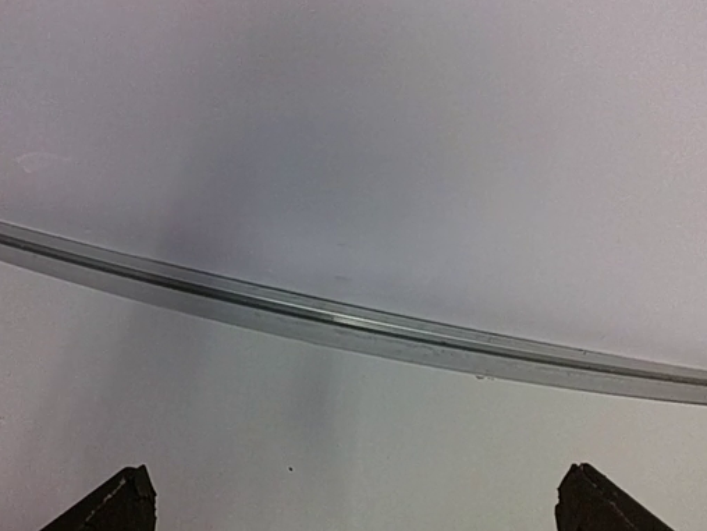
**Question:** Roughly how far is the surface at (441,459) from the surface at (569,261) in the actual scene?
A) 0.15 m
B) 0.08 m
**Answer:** A

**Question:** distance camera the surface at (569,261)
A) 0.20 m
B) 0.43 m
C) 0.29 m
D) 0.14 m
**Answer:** C

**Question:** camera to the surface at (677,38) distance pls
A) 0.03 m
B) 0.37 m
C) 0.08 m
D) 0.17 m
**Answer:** D

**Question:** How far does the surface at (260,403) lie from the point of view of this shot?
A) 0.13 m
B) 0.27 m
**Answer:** B

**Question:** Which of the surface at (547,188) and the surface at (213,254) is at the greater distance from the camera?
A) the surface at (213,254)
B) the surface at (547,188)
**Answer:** A

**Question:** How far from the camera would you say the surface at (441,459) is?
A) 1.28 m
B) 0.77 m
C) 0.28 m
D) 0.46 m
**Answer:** C

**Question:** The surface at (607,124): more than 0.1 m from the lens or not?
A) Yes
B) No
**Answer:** A

